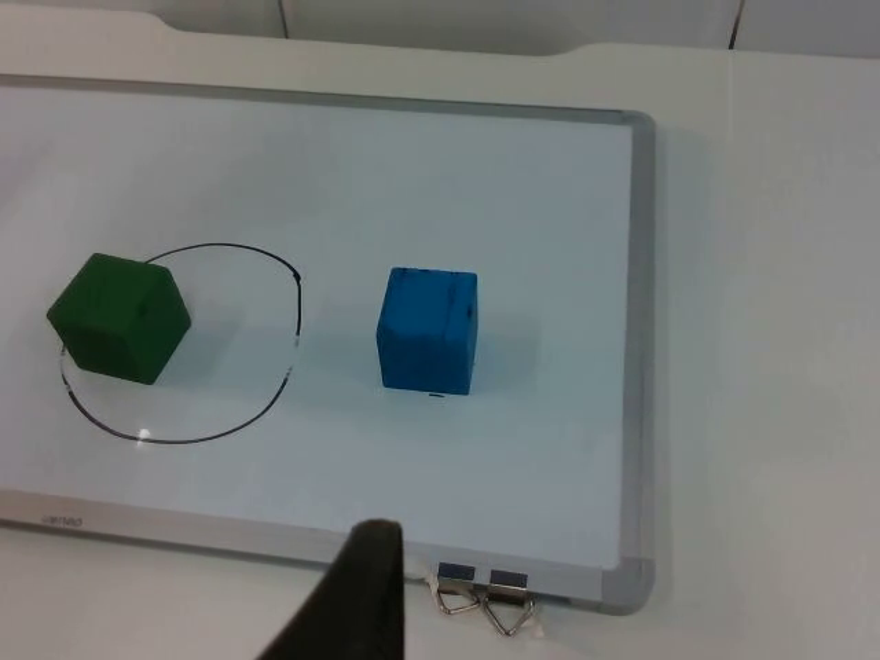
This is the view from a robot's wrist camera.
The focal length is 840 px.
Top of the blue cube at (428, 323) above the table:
5.7 cm.
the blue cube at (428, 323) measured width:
5.3 cm.
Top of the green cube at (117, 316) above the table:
5.6 cm.
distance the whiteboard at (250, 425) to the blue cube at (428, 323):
11.5 cm.
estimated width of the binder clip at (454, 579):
1.9 cm.
